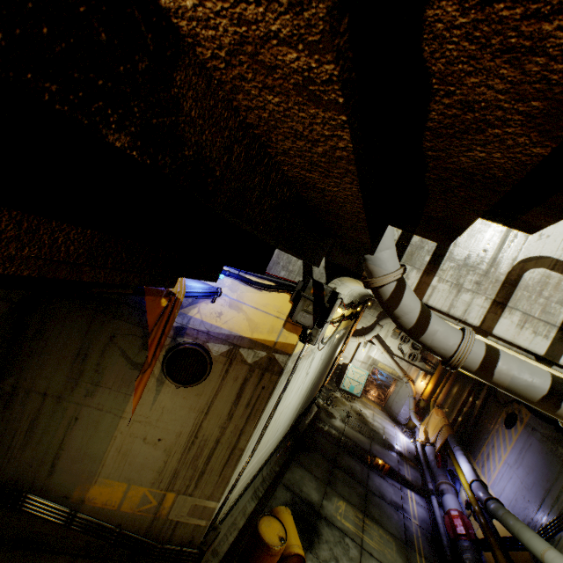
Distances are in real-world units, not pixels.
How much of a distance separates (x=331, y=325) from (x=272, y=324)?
3.68 metres

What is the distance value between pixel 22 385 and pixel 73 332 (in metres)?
1.16

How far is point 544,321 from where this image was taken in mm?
4000

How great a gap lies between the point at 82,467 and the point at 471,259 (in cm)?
733

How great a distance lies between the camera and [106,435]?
4.86m

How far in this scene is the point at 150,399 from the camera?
4.91m

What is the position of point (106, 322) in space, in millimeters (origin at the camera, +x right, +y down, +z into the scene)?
(-2818, 660, 4543)

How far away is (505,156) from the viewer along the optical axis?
800 millimetres

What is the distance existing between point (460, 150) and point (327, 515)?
11640 millimetres

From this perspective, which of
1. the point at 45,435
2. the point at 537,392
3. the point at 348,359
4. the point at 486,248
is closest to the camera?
the point at 537,392

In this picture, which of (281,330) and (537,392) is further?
(281,330)

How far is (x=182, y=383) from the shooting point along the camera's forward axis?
4.91m

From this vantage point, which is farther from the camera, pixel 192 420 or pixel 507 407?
pixel 507 407

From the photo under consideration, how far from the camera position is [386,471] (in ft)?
43.8

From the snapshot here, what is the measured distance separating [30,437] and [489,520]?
47.1ft

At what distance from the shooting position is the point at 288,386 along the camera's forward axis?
6.61 metres

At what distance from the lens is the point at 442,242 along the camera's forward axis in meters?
1.80

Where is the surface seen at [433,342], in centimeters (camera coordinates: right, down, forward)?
(212, 85, 393)

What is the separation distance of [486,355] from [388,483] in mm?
12001

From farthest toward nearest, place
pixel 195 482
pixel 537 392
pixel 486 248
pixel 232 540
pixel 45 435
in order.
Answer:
pixel 232 540 > pixel 195 482 > pixel 45 435 > pixel 486 248 > pixel 537 392

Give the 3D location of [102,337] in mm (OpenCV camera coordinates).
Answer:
(-2904, 906, 4566)

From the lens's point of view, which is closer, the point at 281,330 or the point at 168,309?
the point at 168,309

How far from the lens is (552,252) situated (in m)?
4.04
